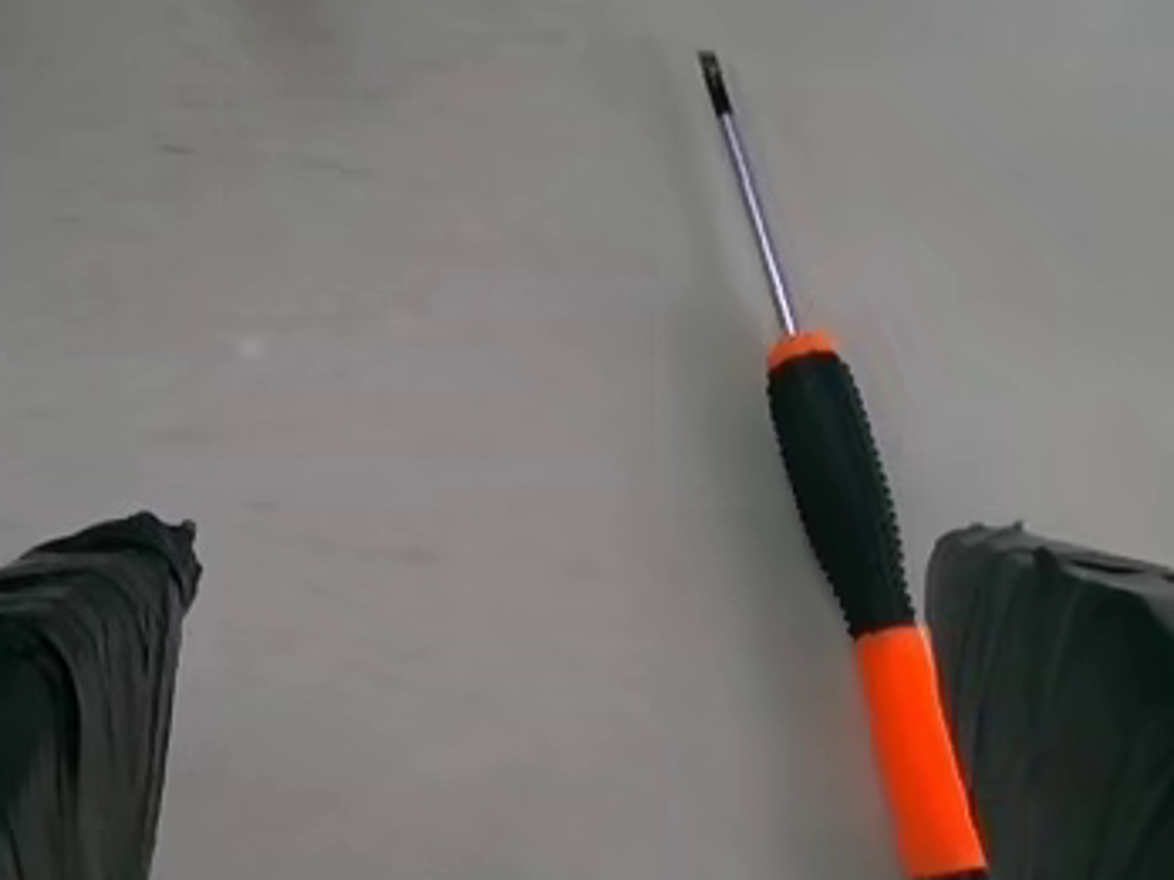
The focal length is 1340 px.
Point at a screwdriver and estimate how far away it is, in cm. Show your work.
Location: (831, 460)
Opposite edges: (809, 531), (890, 509)
Span in the image = sqrt((890 - 809)^2 + (531 - 509)^2) = 84 px
Actual span ≈ 1.2 cm
Distance = focal length * actual span / span in the image = 1340 * 1.2 / 84 = 19.1 cm
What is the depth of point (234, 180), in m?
0.212
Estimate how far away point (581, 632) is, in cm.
18.5
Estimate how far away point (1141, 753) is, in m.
0.072
